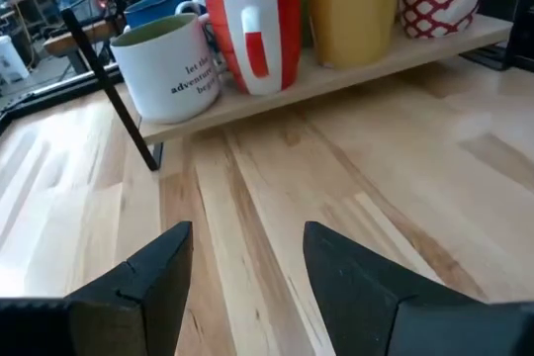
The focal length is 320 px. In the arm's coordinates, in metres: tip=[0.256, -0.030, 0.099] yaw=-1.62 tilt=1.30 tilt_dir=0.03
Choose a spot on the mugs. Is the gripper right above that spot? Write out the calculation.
Mugs: at (168, 73)
Where the gripper would land: below the image
Error right in the image: about -0.067 m
Error up in the image: about 0.240 m
Image right, in the arm's axes = (cos(yaw), sin(yaw)) = (cos(-1.62), sin(-1.62)) = (-0.049, -0.999)
Image up, in the arm's axes = (-sin(yaw), cos(yaw)) = (0.999, -0.049)
Move = error right * image right + error up * image up = -0.067 * (-0.049, -0.999) + 0.240 * (0.999, -0.049) = (0.243, 0.055) m
Target = tip + move = (0.256, -0.030) + (0.243, 0.055) = (0.499, 0.025) m
Length of the move = sqrt(0.243^2 + 0.055^2) = 0.249 m
Lined up (within 0.02 m)? 0.249 >= 0.02, so no
